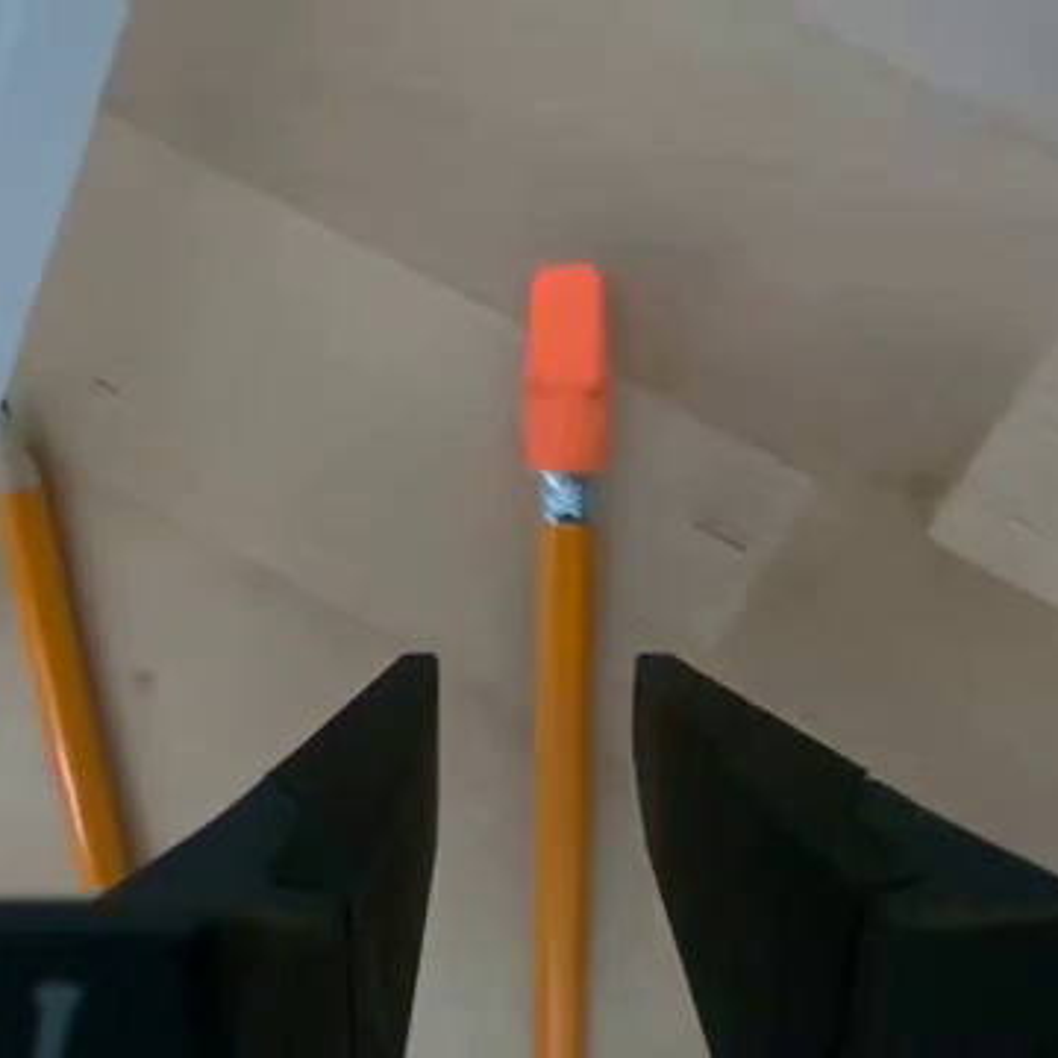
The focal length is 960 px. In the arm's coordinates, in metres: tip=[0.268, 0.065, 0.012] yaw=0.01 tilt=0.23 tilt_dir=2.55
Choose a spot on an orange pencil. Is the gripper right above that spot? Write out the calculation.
Orange pencil: at (568, 592)
Spot straight below the gripper: (568, 634)
Offset right in the picture ≈ 0.000 m
Offset up in the picture ≈ 0.006 m
Picture right, in the arm's axes = (cos(yaw), sin(yaw)) = (cos(0.01), sin(0.01)) = (1.000, 0.010)
Picture up, in the arm's axes = (-sin(yaw), cos(yaw)) = (-0.010, 1.000)
Move = offset right · picture right + offset up · picture up = 0.000 · (1.000, 0.010) + 0.006 · (-0.010, 1.000) = (0.000, 0.006) m
Target = tip + move = (0.268, 0.065) + (0.000, 0.006) = (0.268, 0.071) m
Distance to move = √(0.000² + 0.006²) = 0.006 m
Lined up (within 0.02 m)? 0.006 < 0.02, so yes
